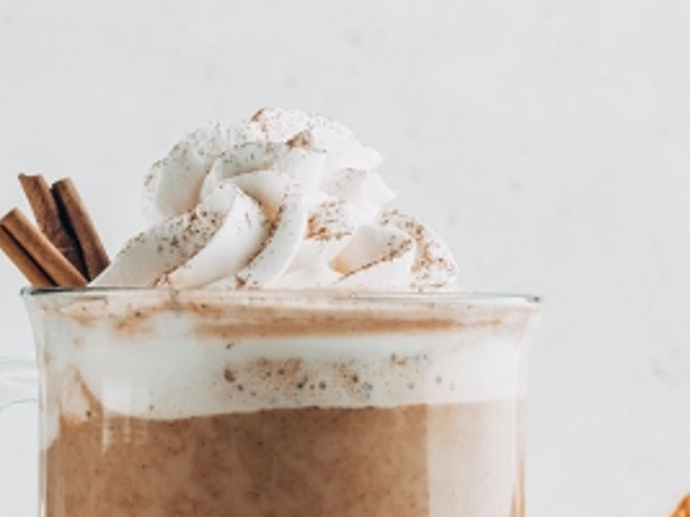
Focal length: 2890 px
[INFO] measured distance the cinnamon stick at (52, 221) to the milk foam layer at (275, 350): 7.2 centimetres
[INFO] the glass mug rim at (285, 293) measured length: 8.6 centimetres
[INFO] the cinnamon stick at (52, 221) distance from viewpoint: 53.3 centimetres
